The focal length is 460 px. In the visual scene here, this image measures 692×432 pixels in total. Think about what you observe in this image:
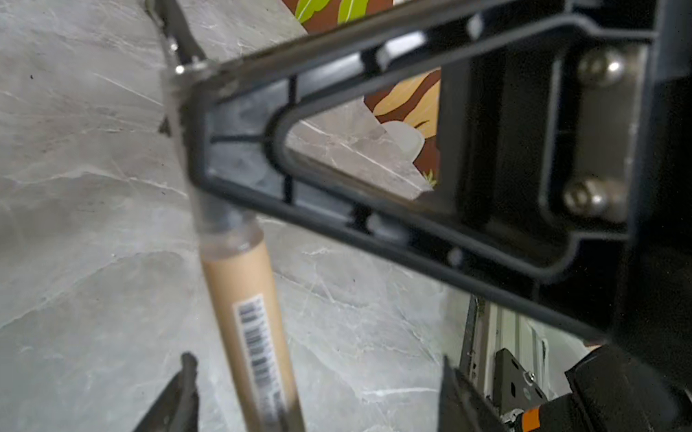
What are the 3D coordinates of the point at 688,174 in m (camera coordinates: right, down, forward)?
(0.057, -0.007, 0.081)

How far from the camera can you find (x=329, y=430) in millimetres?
302

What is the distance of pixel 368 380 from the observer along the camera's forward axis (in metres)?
0.35

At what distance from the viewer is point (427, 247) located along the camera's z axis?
83mm

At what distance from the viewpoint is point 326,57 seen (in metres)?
0.07

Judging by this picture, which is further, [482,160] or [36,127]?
[36,127]

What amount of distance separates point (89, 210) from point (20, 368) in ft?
0.27

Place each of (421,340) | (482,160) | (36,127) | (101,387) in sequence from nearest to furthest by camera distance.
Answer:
(482,160) < (101,387) < (36,127) < (421,340)

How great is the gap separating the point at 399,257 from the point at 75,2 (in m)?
0.34

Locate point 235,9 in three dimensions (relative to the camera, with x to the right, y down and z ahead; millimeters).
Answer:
(-123, -215, 481)

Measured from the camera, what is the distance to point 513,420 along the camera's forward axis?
43.2 cm

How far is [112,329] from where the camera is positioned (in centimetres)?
22.9

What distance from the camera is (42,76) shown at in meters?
0.26

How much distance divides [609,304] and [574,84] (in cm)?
3.7

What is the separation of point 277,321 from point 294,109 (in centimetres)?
3.9

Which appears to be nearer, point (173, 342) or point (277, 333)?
point (277, 333)

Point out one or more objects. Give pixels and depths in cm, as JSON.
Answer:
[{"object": "tan barrel", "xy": [253, 335], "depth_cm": 8.5}]

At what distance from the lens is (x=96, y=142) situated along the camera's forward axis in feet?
0.89
